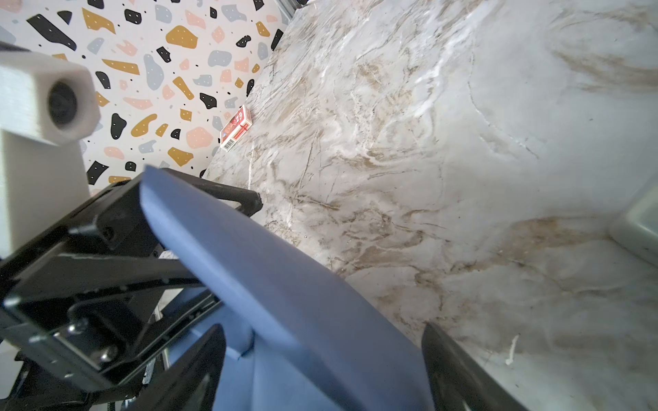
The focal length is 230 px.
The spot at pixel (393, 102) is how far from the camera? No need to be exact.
28 centimetres

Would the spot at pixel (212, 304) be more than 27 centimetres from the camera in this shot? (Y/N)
N

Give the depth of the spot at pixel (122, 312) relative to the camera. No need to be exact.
11 centimetres

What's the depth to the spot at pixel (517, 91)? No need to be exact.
20 centimetres

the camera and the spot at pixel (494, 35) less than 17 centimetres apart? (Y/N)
N

